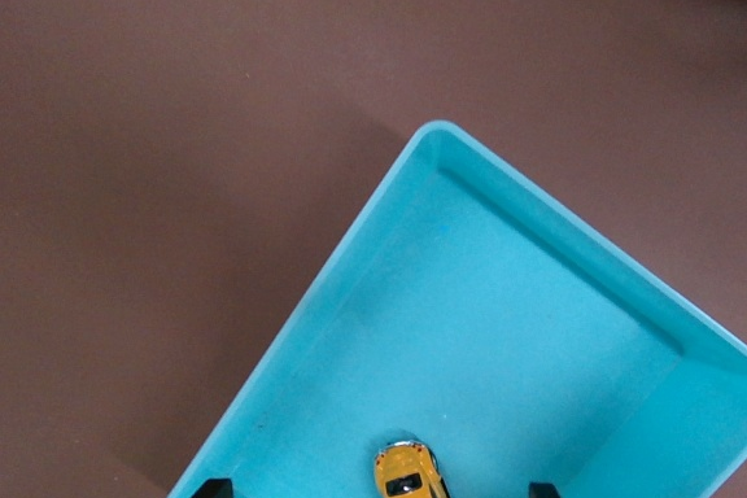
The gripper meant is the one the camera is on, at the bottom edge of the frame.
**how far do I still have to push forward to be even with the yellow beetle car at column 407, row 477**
18.7 centimetres

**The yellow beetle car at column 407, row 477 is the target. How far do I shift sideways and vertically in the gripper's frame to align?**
right 0.5 centimetres; down 8.2 centimetres

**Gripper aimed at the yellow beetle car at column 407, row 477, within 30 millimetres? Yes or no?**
no

